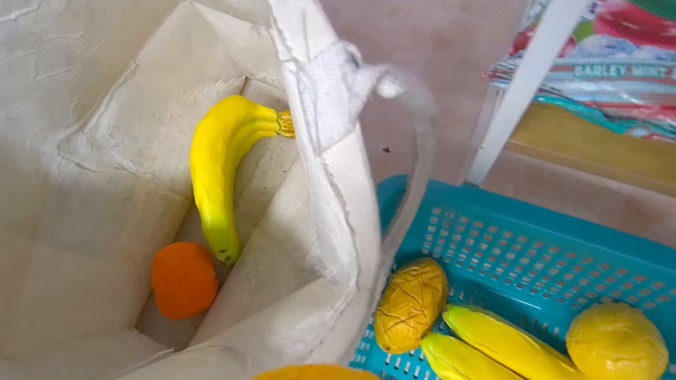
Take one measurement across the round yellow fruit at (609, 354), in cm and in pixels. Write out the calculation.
Physical size ≈ 5.4 cm
Edge pixels: (588, 375), (647, 319)
Size in pixels = √((647 − 588)² + (375 − 319)²) = 81 px
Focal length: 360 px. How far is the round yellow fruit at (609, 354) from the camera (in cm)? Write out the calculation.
Distance from the camera = focal length × physical size ÷ size in pixels = 360 × 5.4 ÷ 81 = 24.0 cm
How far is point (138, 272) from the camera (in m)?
0.372
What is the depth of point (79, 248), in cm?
33.3
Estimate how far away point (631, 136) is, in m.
0.196
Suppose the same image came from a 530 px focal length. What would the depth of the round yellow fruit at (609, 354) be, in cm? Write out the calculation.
Distance from the camera = focal length × physical size ÷ size in pixels = 530 × 5.4 ÷ 81 = 35.3 cm
